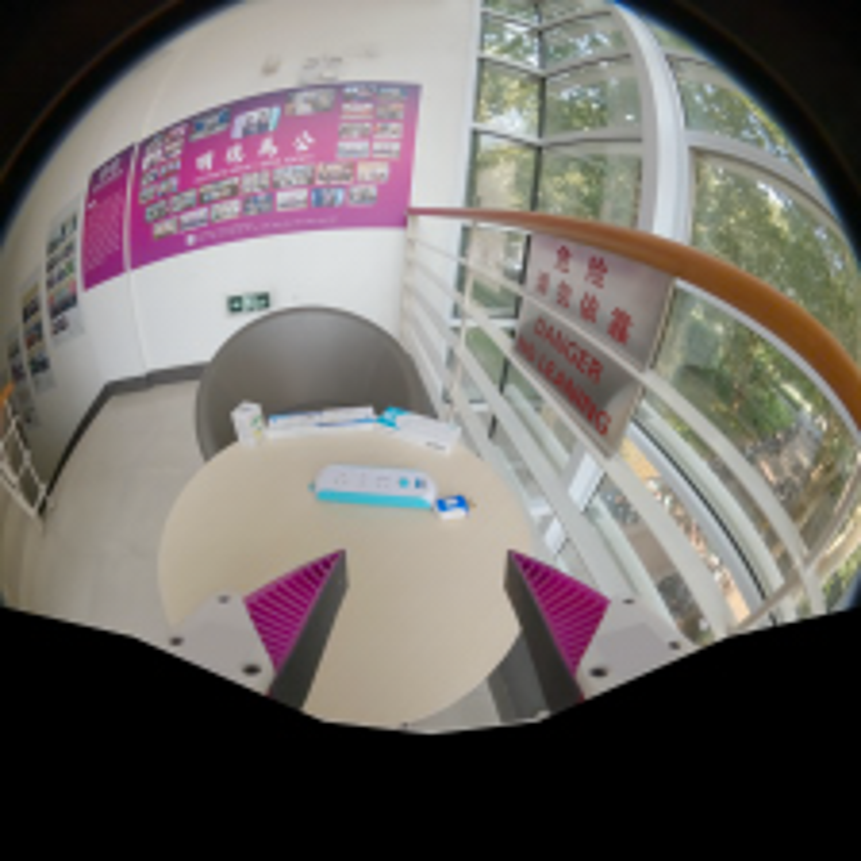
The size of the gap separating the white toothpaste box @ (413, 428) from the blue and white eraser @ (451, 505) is 126 mm.
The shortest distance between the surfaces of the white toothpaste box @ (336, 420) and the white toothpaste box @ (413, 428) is 10 mm.
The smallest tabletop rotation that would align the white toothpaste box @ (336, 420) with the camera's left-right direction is 14 degrees.
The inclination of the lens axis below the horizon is 37 degrees.
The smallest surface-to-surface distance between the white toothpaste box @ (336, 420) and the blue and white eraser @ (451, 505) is 224 mm.
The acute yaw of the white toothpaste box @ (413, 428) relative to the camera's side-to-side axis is 21 degrees.
